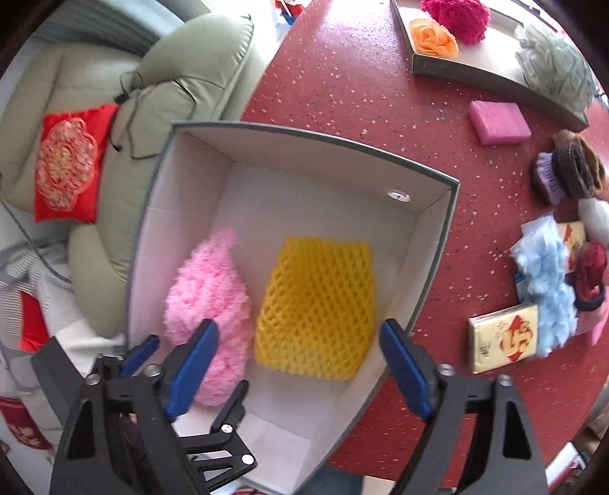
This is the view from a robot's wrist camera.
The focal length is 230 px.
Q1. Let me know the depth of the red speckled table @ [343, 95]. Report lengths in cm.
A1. Its depth is about 20.2 cm.

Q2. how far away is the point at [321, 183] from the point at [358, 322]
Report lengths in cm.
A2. About 12.8 cm.

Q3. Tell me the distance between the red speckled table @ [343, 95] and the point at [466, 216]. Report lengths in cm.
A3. About 17.4 cm apart.

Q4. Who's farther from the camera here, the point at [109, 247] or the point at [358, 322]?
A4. That's the point at [109, 247].

